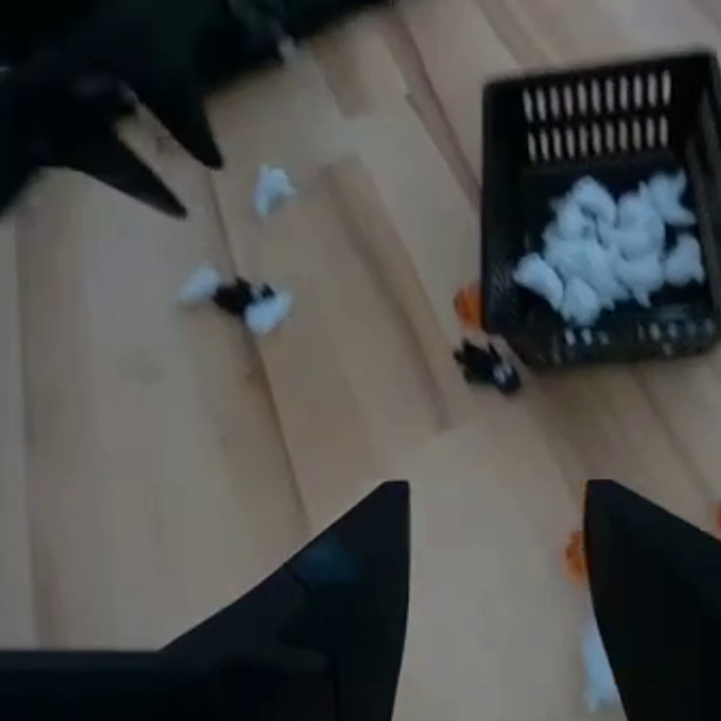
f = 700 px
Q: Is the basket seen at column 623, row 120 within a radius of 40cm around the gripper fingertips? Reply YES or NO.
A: YES
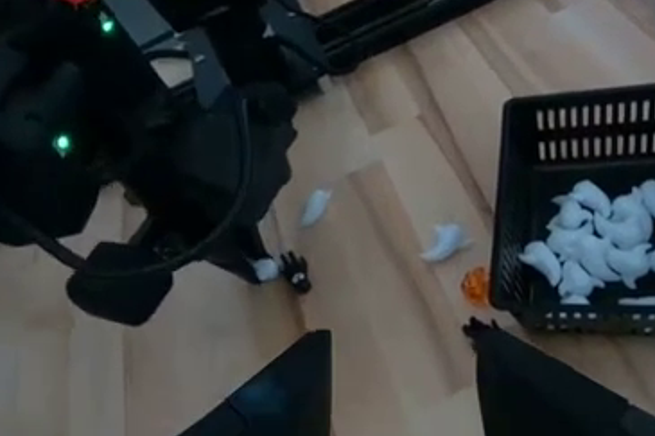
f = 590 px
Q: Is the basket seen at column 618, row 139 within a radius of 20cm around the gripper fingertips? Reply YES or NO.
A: NO
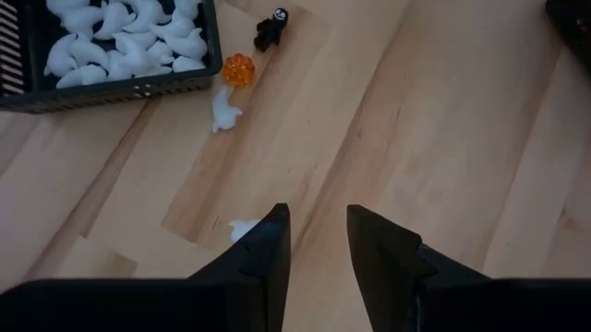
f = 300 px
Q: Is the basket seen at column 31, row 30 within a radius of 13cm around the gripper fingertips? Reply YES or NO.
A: NO
